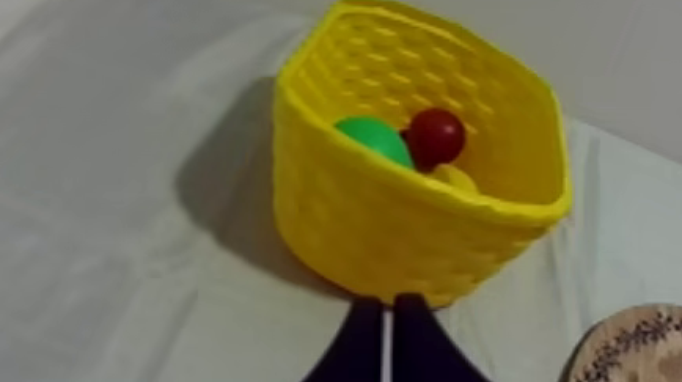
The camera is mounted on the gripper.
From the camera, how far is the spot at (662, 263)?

48.9 centimeters

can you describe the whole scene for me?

a woven-textured container with a few rounded objects inside sits on a pale, slightly wrinkled surface. the dark tips of a gripper poke in from the bottom edge, and part of a round wooden-looking item with a dark leafy pattern shows in the lower right corner.

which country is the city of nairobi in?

kenya

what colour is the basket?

the basket is bright yellow.

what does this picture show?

it shows a gripper's view of a basket holding some rounded items on a light cloth-like surface.

